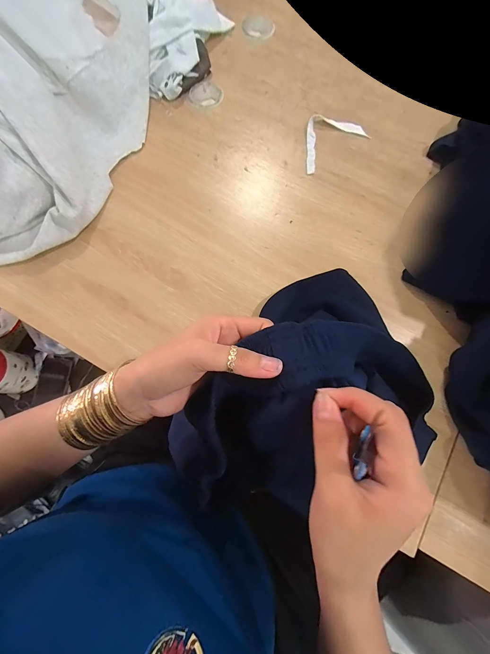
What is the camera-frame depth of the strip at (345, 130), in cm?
48.5
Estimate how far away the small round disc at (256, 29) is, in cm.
54.6
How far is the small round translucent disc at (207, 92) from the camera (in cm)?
50.7
